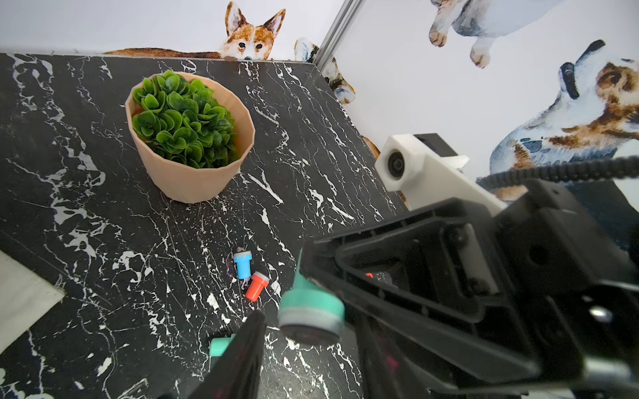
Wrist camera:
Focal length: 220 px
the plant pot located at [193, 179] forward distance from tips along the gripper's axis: 17.4 cm
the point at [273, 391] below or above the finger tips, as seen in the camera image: below
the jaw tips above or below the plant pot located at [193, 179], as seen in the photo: below
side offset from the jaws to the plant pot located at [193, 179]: 13.6 cm left
